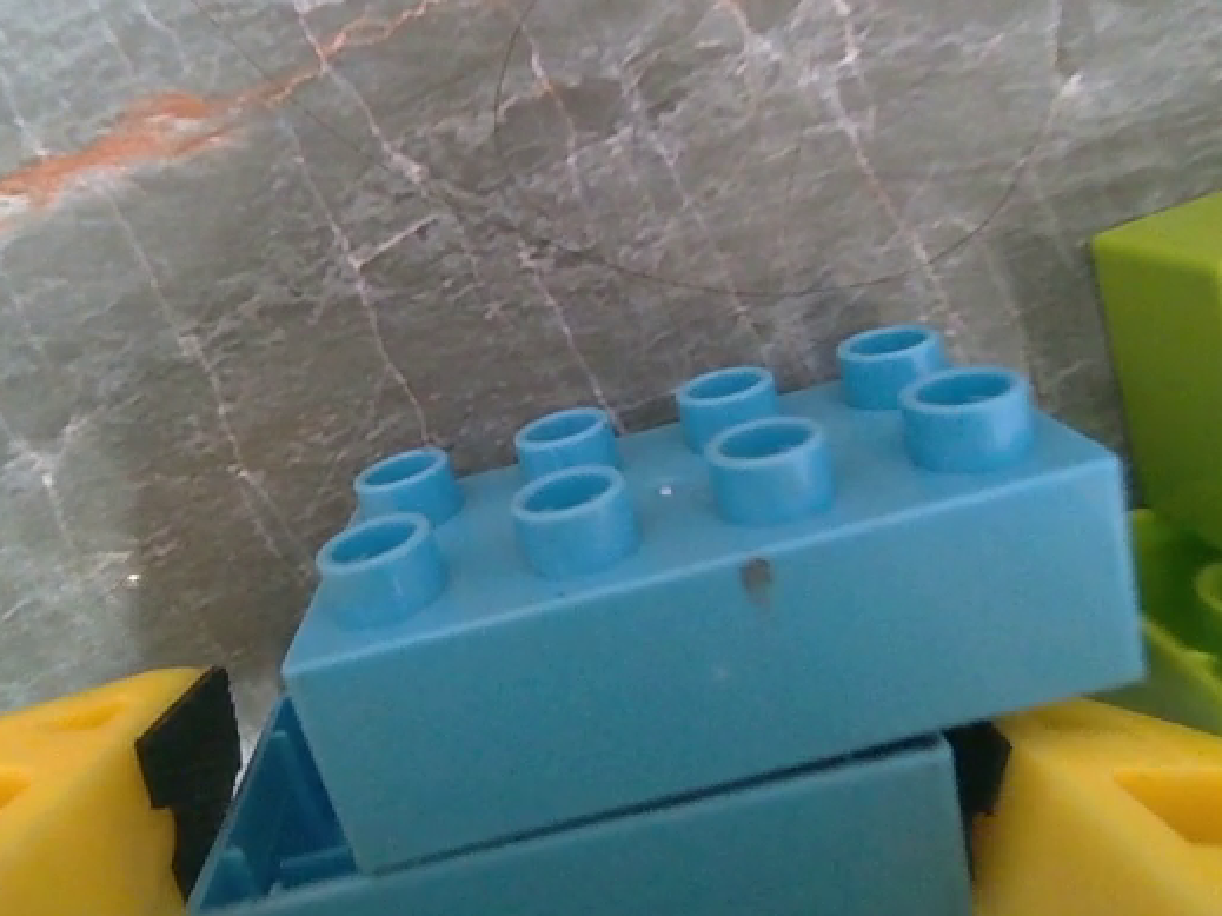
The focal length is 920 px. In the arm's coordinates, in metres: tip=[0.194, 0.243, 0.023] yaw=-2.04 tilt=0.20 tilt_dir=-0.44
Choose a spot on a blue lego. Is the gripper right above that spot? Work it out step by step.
Blue lego: at (775, 582)
Spot straight below the gripper: (571, 710)
Error right in the image ~ 0.016 m
Error up in the image ~ 0.025 m
Image right, in the arm's axes = (cos(yaw), sin(yaw)) = (cos(-2.04), sin(-2.04)) = (-0.452, -0.892)
Image up, in the arm's axes = (-sin(yaw), cos(yaw)) = (0.892, -0.452)
Move = error right * image right + error up * image up = 0.016 * (-0.452, -0.892) + 0.025 * (0.892, -0.452) = (0.015, -0.026) m
New position = tip + move = (0.194, 0.243) + (0.015, -0.026) = (0.209, 0.217) m
Length of the move = sqrt(0.015**2 + (-0.026)**2) = 0.030 m
Lined up (within 0.02 m)? 0.030 >= 0.02, so no
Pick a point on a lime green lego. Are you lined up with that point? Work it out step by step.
Lime green lego: at (1204, 279)
Spot straight below the gripper: (571, 710)
Error right in the image ~ 0.053 m
Error up in the image ~ 0.045 m
Image right, in the arm's axes = (cos(yaw), sin(yaw)) = (cos(-2.04), sin(-2.04)) = (-0.452, -0.892)
Image up, in the arm's axes = (-sin(yaw), cos(yaw)) = (0.892, -0.452)
Move = error right * image right + error up * image up = 0.053 * (-0.452, -0.892) + 0.045 * (0.892, -0.452) = (0.016, -0.068) m
New position = tip + move = (0.194, 0.243) + (0.016, -0.068) = (0.210, 0.175) m
Length of the move = sqrt(0.016**2 + (-0.068)**2) = 0.070 m
Lined up (within 0.02 m)? 0.070 >= 0.02, so no
